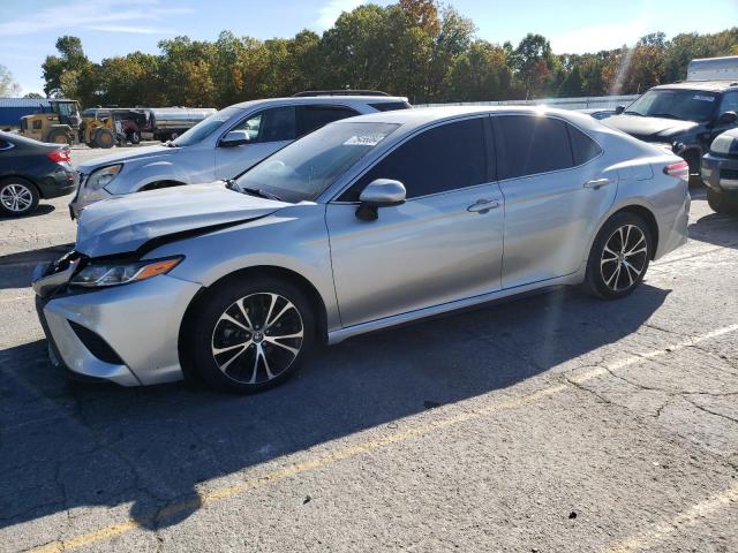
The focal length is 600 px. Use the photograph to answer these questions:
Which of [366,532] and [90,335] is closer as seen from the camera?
[366,532]

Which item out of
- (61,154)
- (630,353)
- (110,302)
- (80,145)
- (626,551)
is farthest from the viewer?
(80,145)

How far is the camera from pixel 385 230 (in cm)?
387

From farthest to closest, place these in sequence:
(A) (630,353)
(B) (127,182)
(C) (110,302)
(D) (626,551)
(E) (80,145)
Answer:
1. (E) (80,145)
2. (B) (127,182)
3. (A) (630,353)
4. (C) (110,302)
5. (D) (626,551)

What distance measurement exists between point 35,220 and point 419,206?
27.2 ft

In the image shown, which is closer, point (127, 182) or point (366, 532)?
point (366, 532)

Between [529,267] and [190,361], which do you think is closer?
[190,361]

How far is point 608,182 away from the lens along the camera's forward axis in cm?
481

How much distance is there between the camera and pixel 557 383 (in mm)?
3768

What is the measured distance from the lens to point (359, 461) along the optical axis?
118 inches

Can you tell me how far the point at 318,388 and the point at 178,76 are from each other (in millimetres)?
75308

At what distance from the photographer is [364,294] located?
12.7 ft

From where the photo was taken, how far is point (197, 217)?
11.9 feet

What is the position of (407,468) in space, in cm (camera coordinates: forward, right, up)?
(292, 19, -93)

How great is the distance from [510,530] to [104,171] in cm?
654

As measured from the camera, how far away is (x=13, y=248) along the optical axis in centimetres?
782

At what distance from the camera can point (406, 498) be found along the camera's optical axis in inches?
106

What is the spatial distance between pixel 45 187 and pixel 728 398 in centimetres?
1052

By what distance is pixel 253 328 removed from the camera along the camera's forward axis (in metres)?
3.59

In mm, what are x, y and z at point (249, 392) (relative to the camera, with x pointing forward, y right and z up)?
(3635, -722, -701)

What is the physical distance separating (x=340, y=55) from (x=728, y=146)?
182 ft

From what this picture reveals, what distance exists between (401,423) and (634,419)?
1288 millimetres

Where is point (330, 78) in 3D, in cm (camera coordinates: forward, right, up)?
(5966, -384, 1964)
